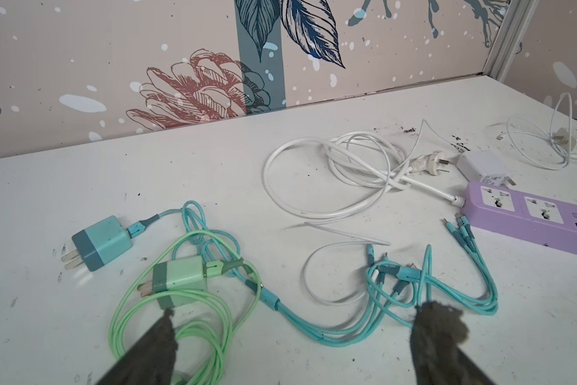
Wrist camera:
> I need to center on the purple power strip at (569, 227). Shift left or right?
My answer: right.
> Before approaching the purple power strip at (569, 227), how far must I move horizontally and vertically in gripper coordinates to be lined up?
It's 31.9 centimeters right and 12.2 centimeters down in the gripper's frame.
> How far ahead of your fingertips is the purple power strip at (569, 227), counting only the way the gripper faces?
Approximately 19.7 centimeters.
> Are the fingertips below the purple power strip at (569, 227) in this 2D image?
Yes.
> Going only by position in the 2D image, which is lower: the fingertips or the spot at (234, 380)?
The spot at (234, 380) is lower in the 2D image.
